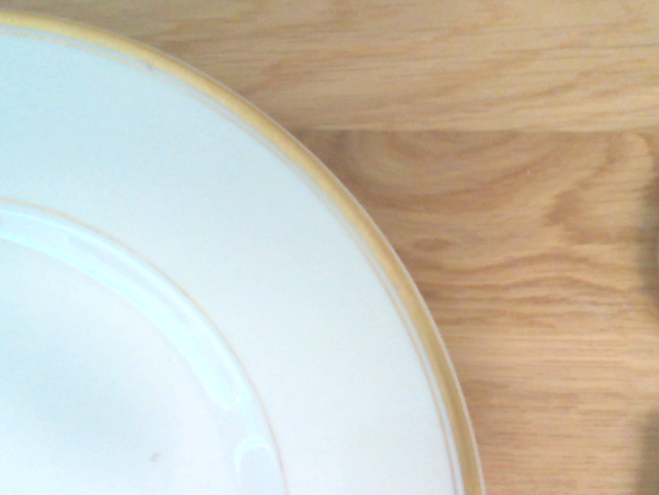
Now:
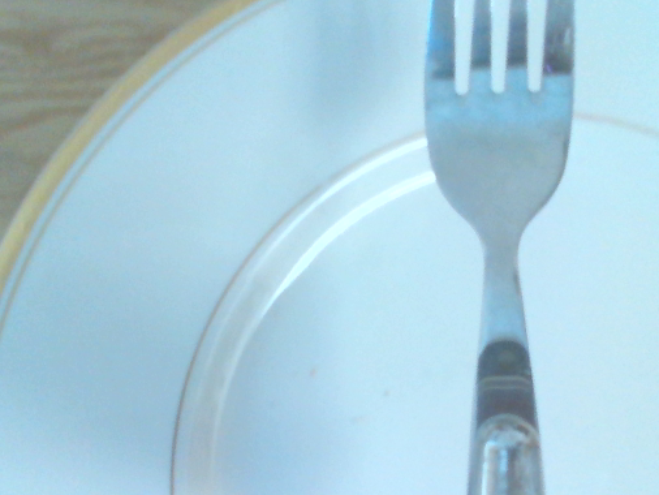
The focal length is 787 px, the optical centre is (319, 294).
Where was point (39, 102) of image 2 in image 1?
out of view
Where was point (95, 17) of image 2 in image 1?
out of view
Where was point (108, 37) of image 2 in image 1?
out of view
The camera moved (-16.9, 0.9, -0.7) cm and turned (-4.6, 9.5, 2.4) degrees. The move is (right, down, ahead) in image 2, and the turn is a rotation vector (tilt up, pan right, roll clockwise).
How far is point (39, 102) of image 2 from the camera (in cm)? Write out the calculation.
Same point in image 1: out of view, so can't triangulate
Estimated depth ≈ 17.2 cm
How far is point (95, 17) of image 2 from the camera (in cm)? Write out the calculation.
Same point in image 1: out of view, so can't triangulate
Estimated depth ≈ 17.4 cm
